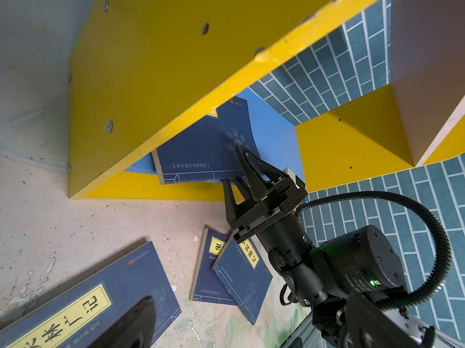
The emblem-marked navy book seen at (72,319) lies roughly 26.1 cm from the fingertips.
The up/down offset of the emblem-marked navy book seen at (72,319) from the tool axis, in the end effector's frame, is 14.0 cm down.
